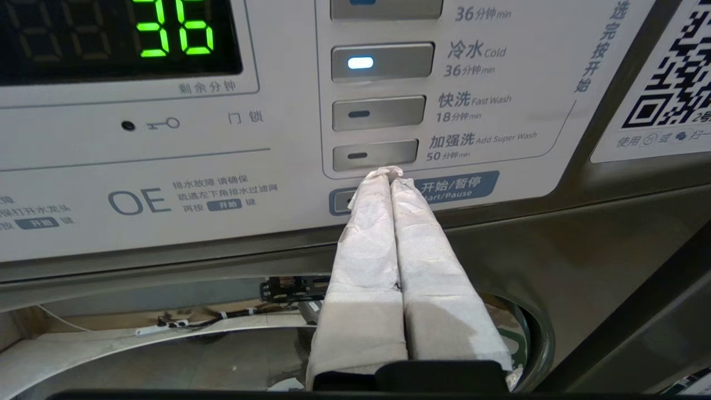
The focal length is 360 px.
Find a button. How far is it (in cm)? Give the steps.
Location: (401, 60)
Edge pixels: (331, 65), (431, 60)
Apparent size = sqrt((431 - 331)^2 + (65 - 60)^2) = 100 px
Actual size ≈ 2.5 cm
Distance = focal length * actual size / apparent size = 360 * 2.5 / 100 = 9.0 cm
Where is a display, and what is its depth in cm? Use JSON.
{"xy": [73, 40], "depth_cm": 7.8}
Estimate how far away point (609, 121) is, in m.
0.133
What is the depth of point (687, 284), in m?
0.298
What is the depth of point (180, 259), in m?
0.133
